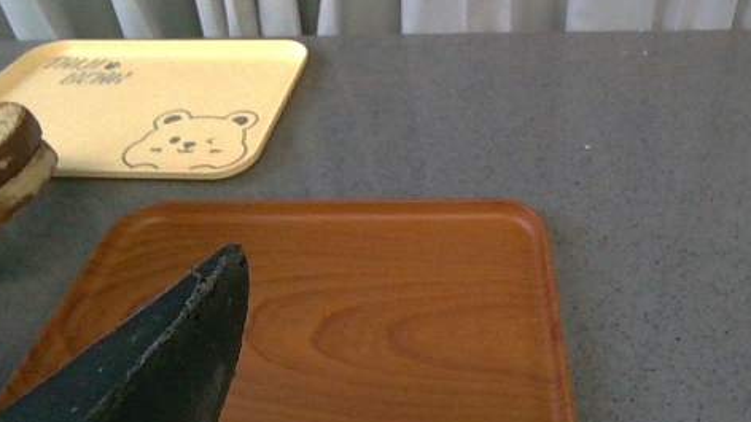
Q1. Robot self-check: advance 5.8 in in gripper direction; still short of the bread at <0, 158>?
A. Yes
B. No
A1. A

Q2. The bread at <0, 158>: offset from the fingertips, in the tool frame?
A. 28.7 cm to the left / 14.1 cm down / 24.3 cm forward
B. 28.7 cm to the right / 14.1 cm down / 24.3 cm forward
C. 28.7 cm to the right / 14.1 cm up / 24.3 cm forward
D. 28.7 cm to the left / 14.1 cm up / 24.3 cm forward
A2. A

